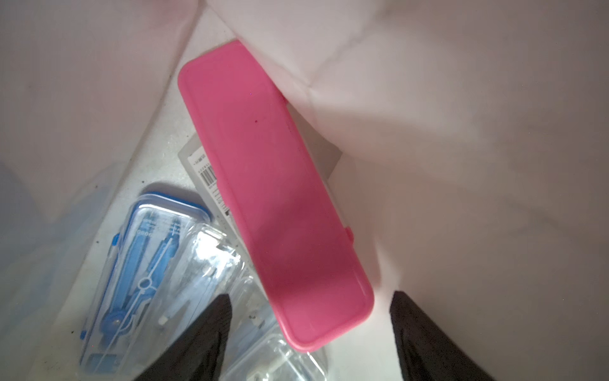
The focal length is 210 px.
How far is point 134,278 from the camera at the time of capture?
0.162 meters

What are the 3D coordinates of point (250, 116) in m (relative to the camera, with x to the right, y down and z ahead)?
(-0.025, -0.031, 0.099)

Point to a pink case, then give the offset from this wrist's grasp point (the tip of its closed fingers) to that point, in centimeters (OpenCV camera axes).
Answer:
[270, 197], offset (-1.6, -4.7, 0.3)

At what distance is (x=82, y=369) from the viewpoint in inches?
6.69

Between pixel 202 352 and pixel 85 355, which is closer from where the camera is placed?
pixel 202 352

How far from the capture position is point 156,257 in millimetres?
160

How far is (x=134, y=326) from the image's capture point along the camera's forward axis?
16.6 cm

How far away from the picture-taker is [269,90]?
3.82 inches

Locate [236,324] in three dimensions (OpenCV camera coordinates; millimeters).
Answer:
(-51, 94, 158)

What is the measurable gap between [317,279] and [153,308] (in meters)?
0.148

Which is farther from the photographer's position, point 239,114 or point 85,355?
point 85,355

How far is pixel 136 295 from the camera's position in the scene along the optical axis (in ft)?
0.537

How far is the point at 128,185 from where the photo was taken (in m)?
0.156

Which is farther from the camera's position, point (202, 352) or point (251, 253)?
point (251, 253)

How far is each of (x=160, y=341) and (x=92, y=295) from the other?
62mm

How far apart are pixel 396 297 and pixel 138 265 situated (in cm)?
18.0

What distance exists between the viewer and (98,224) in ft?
0.523

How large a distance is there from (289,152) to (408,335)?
85 millimetres
